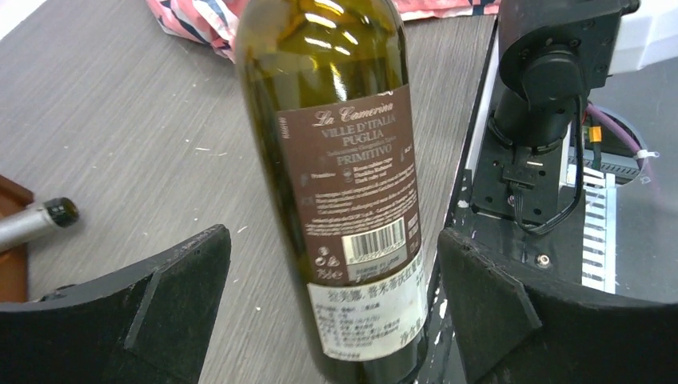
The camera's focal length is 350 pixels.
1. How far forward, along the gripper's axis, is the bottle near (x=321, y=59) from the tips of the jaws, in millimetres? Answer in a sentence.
The forward offset of the bottle near (x=321, y=59) from the gripper's fingertips along the gripper's axis is 35 mm.
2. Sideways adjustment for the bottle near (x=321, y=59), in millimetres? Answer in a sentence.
The arm's lateral step to align the jaws with the bottle near (x=321, y=59) is 4 mm to the left.
